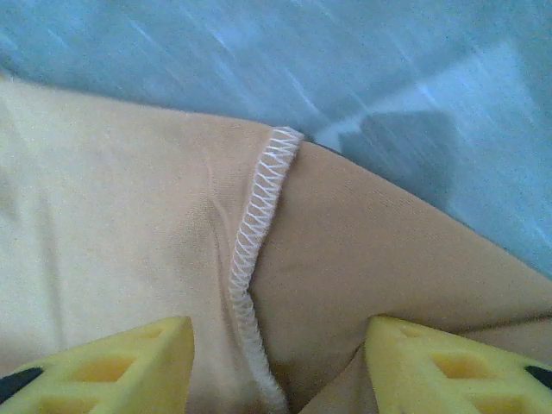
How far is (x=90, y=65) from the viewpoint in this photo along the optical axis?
10.8 centimetres

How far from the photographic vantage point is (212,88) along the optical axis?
9.7 centimetres

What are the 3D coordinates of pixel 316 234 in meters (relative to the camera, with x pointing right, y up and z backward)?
(0.010, -0.008, -0.091)

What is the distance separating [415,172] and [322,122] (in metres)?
0.027

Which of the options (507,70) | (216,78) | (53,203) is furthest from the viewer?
(53,203)

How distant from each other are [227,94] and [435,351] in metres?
0.082

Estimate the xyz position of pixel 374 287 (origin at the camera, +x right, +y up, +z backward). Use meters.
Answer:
(0.025, -0.022, -0.089)

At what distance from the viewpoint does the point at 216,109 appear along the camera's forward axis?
3.83 inches

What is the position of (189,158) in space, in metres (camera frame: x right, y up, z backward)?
(-0.027, 0.014, -0.101)

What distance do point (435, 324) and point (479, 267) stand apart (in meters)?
0.018

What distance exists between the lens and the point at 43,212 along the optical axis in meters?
0.123

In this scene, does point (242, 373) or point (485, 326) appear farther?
point (242, 373)

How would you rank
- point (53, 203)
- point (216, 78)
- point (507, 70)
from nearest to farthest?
point (507, 70) < point (216, 78) < point (53, 203)

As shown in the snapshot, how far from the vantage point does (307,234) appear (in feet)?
0.302

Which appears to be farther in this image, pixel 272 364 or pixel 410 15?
pixel 272 364

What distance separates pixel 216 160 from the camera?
3.79 inches

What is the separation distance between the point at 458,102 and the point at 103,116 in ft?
0.343

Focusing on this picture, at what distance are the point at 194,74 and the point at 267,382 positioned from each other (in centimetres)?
9.7

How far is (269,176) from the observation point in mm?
89

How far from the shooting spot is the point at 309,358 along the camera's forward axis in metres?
0.101

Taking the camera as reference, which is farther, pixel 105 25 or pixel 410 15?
pixel 105 25

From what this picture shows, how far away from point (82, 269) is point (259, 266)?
2.78 inches

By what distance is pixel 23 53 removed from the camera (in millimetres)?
115
